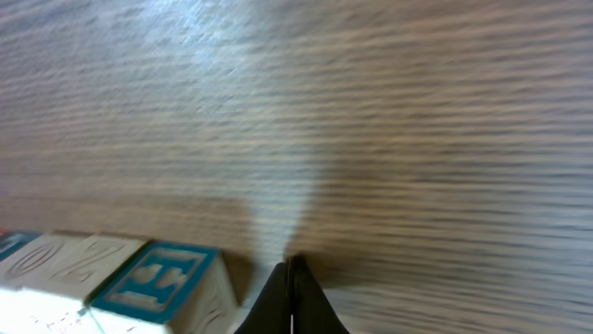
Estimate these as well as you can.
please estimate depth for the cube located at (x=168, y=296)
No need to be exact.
Approx. 9 centimeters.

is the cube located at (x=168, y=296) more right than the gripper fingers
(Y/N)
N.

